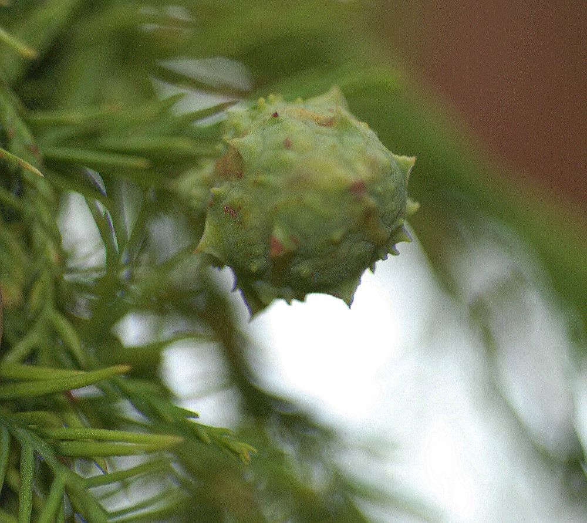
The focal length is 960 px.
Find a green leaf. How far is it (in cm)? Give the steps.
Position in the image: (108, 435)
Endpoints: (36, 431), (182, 440)
Size in the image = √((182 - 36)² + (440 - 431)²) = 146 px
Physical size ≈ 1.4 cm
Distance from the camera = focal length · physical size / size in the image = 960 · 1.4 / 146 = 9.2 cm
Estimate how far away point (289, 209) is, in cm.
8.3
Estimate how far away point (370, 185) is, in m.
0.083
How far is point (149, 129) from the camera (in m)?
0.108
